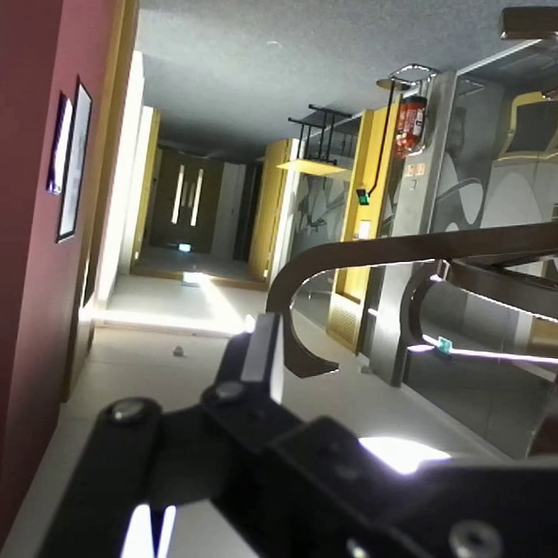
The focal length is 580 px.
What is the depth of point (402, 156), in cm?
591.7
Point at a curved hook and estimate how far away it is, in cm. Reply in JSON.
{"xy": [516, 244], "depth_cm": 39.7}
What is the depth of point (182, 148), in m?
7.67
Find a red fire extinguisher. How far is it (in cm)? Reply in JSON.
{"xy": [413, 105], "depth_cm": 578.4}
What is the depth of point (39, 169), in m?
1.81
